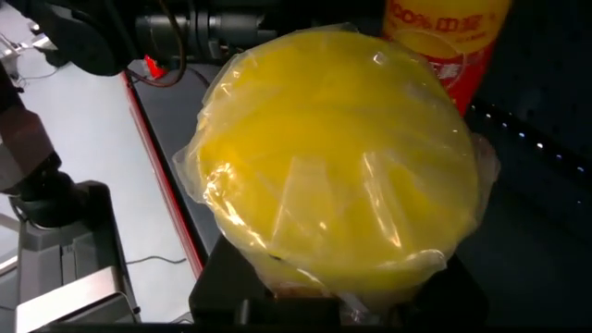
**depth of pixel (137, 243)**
143.1 centimetres

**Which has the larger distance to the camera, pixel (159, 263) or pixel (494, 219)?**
pixel (159, 263)

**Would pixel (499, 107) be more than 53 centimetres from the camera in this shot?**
no

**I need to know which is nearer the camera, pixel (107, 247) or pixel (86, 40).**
pixel (86, 40)

